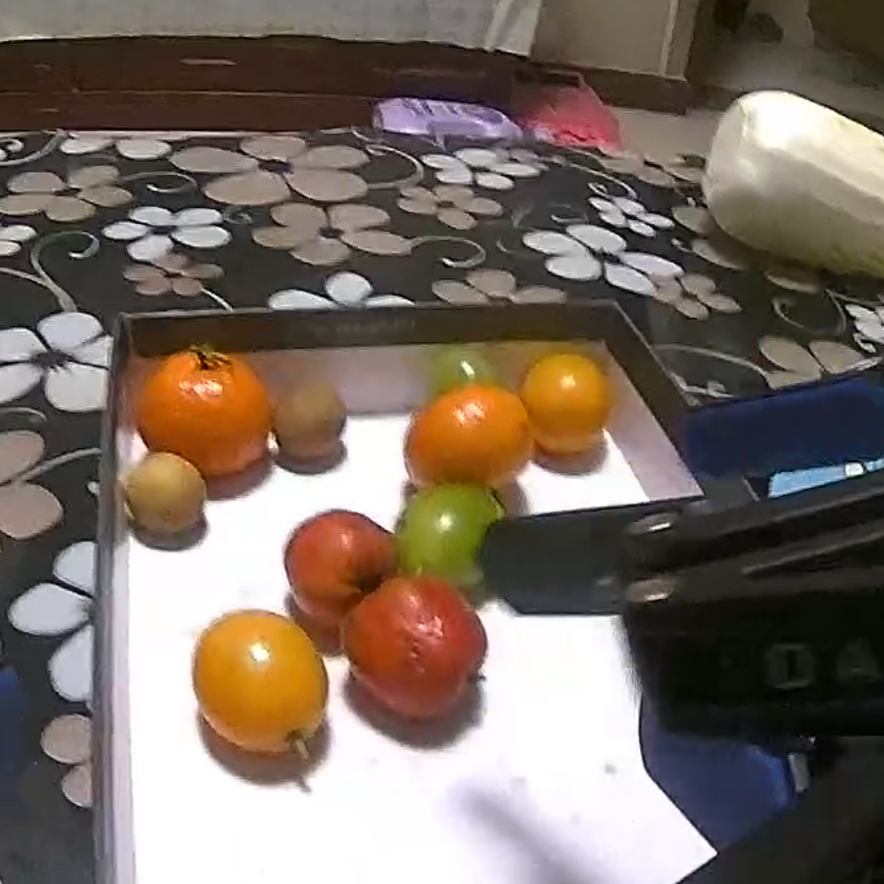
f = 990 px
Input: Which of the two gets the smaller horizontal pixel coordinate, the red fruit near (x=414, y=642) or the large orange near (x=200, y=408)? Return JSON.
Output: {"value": "the large orange"}
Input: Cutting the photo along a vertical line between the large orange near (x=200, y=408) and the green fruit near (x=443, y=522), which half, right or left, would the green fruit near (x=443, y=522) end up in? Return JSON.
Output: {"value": "right"}
